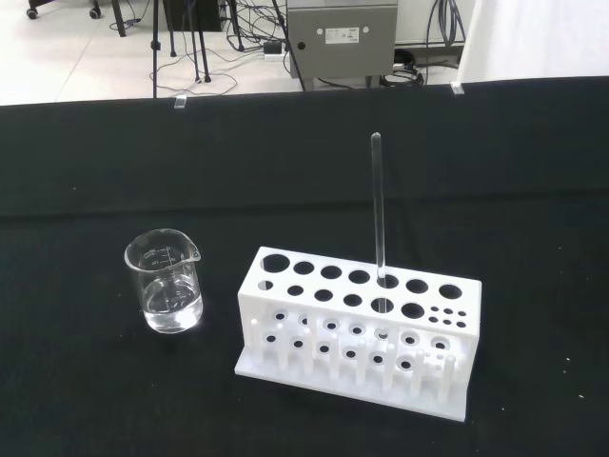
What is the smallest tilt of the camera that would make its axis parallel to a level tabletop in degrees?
41
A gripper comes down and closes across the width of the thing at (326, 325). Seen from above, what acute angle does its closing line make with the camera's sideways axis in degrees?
75
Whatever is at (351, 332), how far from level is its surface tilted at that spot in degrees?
82
